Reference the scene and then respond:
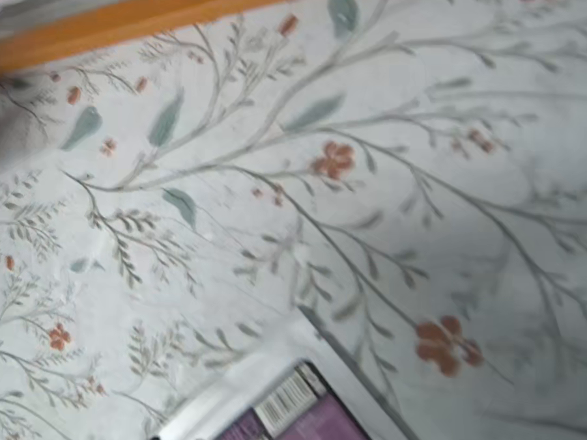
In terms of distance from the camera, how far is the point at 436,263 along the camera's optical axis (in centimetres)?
17.4

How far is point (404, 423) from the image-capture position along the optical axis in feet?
0.540

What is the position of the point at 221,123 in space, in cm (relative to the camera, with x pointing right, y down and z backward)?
(-3.6, -4.4, -21.2)

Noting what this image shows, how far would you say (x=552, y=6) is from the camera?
0.185 meters

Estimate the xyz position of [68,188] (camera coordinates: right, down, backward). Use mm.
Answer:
(-130, -17, -232)

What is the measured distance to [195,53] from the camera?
0.227 m

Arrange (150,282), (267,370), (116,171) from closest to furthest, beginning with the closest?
(267,370)
(150,282)
(116,171)

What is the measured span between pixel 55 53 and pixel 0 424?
20.0 cm

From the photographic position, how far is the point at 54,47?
0.746ft

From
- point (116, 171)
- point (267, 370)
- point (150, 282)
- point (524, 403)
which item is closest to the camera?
point (524, 403)

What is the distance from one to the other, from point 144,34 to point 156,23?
0.035ft

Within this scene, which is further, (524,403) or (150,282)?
(150,282)

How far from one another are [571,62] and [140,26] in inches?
7.01

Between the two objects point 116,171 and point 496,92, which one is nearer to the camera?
point 496,92

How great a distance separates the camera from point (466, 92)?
0.611 ft

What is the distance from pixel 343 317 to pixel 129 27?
0.550 ft

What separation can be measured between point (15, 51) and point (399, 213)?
0.234 meters

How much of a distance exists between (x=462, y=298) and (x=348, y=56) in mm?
103

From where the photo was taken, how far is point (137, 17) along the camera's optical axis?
0.696 ft

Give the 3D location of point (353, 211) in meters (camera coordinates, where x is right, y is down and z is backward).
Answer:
(0.021, -0.003, -0.186)

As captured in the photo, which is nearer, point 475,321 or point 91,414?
point 475,321

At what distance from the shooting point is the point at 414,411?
165mm

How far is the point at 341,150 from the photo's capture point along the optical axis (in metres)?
0.194
